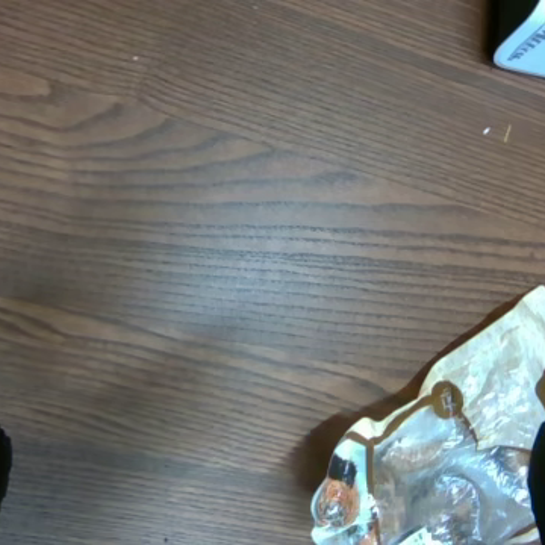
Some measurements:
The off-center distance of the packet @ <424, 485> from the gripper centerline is 9.7 centimetres to the right.
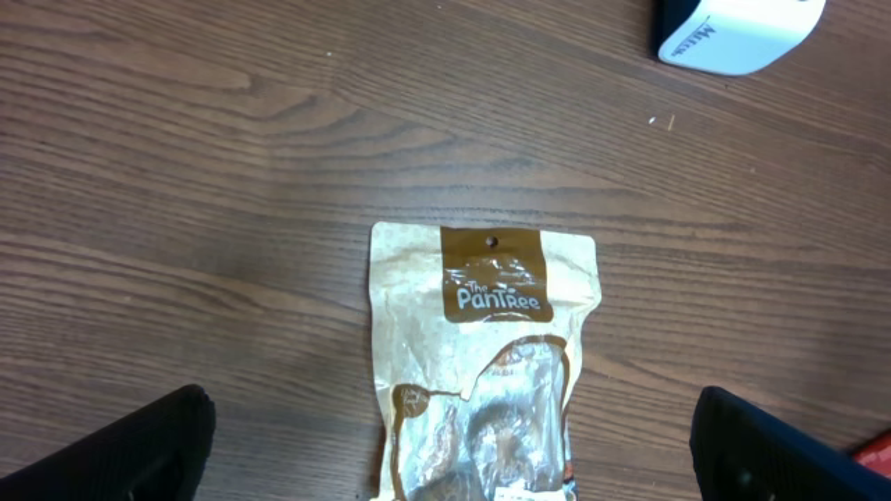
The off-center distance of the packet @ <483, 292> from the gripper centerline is 2.4 centimetres to the right.
